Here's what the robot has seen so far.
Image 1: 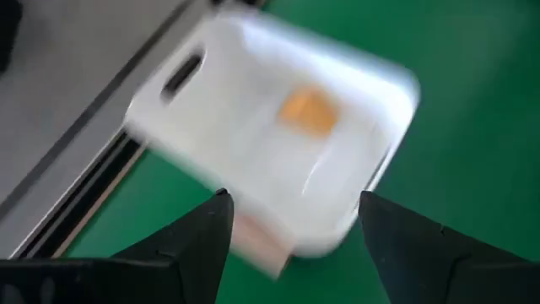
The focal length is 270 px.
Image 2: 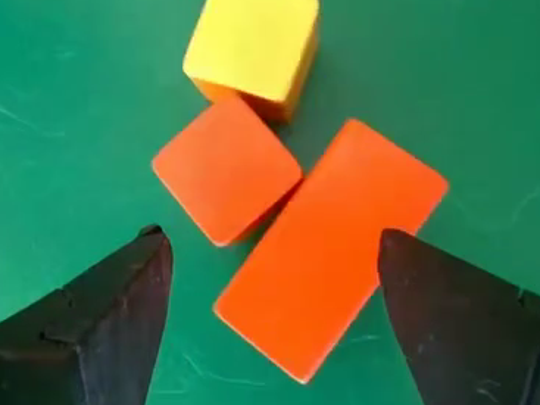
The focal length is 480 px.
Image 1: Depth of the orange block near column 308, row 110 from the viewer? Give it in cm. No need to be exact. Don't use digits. Twenty-five centimetres.
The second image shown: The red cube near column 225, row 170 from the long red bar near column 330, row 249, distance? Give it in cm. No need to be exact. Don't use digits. Three centimetres.
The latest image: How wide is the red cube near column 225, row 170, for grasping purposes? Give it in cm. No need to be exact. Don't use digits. Three centimetres.
